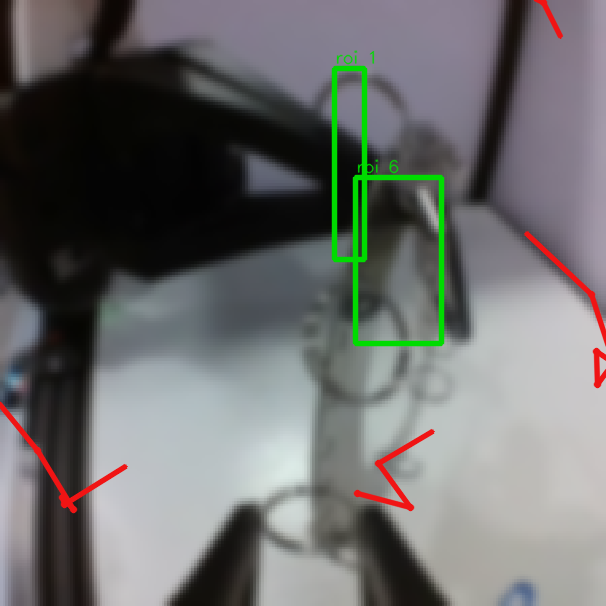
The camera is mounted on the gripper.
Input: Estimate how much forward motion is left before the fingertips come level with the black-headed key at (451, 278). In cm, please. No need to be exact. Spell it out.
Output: Three centimetres
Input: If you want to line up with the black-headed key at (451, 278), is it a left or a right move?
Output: Right
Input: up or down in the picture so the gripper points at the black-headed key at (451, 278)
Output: Up
